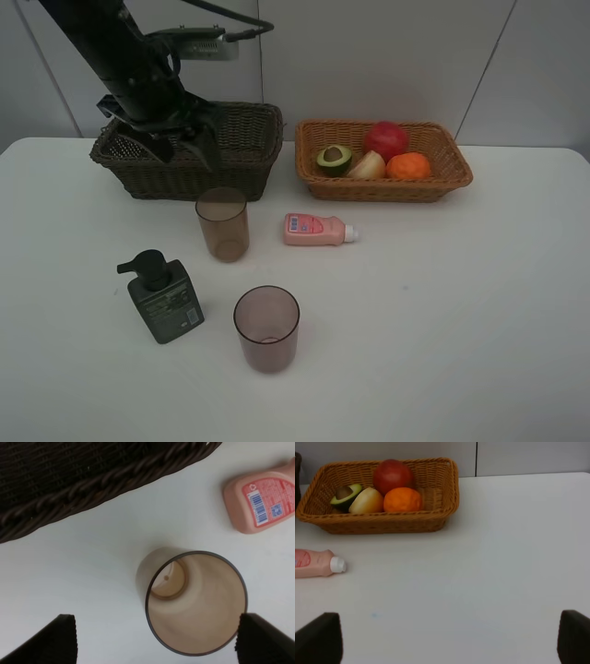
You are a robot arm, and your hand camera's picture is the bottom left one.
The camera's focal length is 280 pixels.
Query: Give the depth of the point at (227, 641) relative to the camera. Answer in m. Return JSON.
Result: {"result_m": 0.185}
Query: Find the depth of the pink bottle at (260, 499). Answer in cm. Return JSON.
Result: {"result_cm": 25.3}
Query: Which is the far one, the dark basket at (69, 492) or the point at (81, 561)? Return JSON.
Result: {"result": "point at (81, 561)"}
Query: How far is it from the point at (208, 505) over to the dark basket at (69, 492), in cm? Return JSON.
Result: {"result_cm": 15.4}
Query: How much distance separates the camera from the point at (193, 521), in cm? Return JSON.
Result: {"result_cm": 27.3}
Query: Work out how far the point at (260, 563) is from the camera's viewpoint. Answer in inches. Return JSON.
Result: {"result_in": 11.5}
